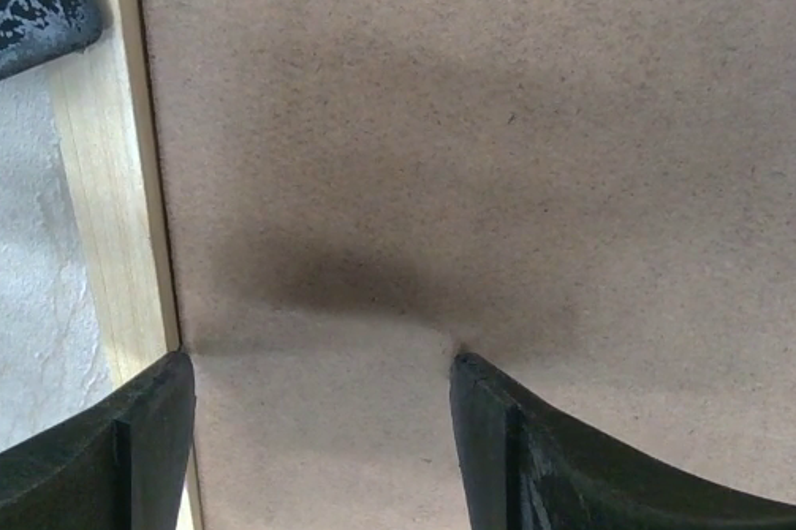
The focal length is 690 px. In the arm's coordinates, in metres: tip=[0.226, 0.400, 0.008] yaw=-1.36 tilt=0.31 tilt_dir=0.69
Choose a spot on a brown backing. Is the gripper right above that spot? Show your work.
Brown backing: at (576, 138)
Where the gripper would land: (329, 342)
Offset right in the image ≈ 0.044 m
Offset up in the image ≈ 0.052 m
Image right, in the arm's axes = (cos(yaw), sin(yaw)) = (cos(-1.36), sin(-1.36)) = (0.209, -0.978)
Image up, in the arm's axes = (-sin(yaw), cos(yaw)) = (0.978, 0.209)
Move = offset right * image right + offset up * image up = 0.044 * (0.209, -0.978) + 0.052 * (0.978, 0.209) = (0.060, -0.032) m
Target = tip + move = (0.226, 0.400) + (0.060, -0.032) = (0.286, 0.368) m
Length of the move = sqrt(0.060^2 + (-0.032)^2) = 0.068 m
Lined up (within 0.02 m)? 0.068 >= 0.02, so no
